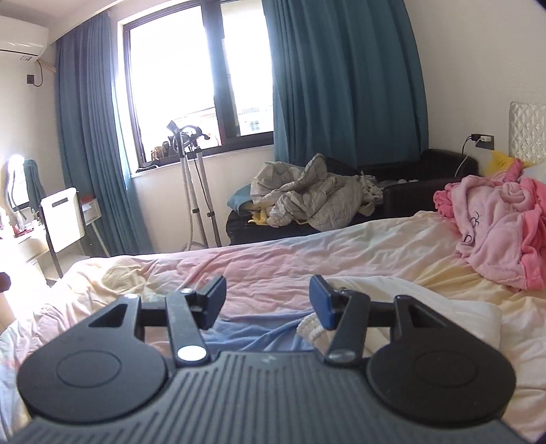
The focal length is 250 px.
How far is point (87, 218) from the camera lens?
5.228 feet

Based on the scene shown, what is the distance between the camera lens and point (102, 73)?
1462 millimetres

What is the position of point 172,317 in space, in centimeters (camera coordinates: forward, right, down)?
(7.5, -3.1, 3.2)

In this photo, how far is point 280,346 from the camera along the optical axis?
0.397m

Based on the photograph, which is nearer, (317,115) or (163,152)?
(317,115)

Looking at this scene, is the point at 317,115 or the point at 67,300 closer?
the point at 67,300

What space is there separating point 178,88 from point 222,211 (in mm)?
1094

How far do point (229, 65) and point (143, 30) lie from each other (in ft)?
3.080

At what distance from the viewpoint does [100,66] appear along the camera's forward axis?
143.8cm

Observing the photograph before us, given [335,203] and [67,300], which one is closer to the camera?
[67,300]

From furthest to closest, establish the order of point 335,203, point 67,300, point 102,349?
point 335,203 → point 67,300 → point 102,349

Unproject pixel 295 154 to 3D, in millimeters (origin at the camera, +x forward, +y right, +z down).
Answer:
(1663, 183, -441)

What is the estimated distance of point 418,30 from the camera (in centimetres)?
124.9

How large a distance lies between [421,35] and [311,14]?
843 mm

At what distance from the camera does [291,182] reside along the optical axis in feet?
4.964

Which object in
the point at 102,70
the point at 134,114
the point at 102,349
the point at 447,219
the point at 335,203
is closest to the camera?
the point at 102,349

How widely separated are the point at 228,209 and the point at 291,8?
5.058ft

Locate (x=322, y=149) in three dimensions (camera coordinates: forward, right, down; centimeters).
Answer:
(170.9, 38.3, -49.6)

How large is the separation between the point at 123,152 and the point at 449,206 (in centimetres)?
207.0

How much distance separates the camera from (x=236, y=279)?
2.067 feet

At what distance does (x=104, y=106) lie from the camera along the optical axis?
1548 mm

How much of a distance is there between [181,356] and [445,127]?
197.3 cm

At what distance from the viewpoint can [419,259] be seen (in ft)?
1.841
